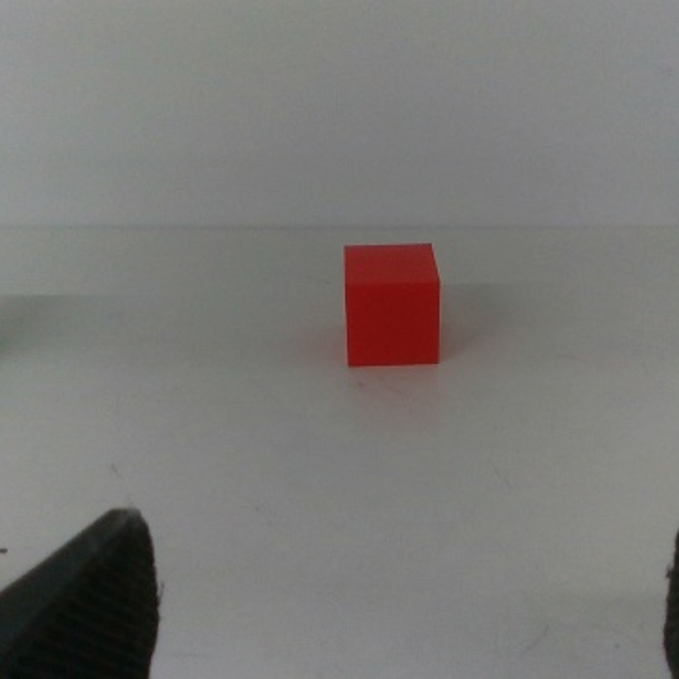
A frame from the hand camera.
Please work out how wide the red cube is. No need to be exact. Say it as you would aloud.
Forty-nine millimetres

